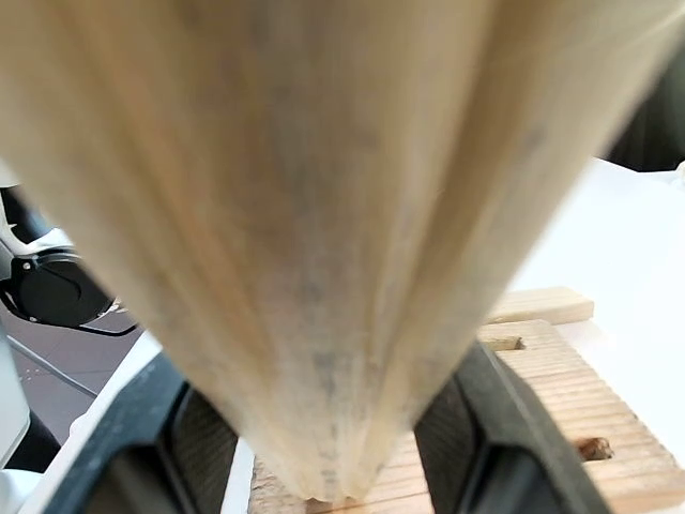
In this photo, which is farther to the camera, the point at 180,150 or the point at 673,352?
the point at 673,352

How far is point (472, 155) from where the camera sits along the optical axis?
0.041 meters

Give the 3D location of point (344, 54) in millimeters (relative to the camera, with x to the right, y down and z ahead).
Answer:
(1, -25, 36)

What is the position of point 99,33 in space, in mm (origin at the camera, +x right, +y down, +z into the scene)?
(-28, -29, 38)

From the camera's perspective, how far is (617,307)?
11.96 inches

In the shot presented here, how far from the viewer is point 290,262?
46mm

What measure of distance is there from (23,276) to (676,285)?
0.571 meters

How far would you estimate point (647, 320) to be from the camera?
285 mm

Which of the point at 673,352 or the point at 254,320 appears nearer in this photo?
the point at 254,320

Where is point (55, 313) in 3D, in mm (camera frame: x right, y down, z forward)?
(-205, 27, 237)

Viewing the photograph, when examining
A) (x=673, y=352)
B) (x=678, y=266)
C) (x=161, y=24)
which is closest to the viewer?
(x=161, y=24)

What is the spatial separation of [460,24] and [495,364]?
0.183 ft

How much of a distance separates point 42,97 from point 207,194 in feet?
0.073

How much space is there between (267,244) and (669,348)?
1.166 feet

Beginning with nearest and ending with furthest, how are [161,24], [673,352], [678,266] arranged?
[161,24] → [673,352] → [678,266]

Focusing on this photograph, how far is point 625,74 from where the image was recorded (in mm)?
39

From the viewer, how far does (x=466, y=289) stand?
51 mm

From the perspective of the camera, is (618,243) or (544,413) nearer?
(544,413)

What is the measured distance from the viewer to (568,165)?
44 millimetres

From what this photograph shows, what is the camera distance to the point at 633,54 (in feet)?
0.123

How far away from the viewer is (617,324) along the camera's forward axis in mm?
285

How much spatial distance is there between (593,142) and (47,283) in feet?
0.999

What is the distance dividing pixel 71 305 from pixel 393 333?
0.273 meters
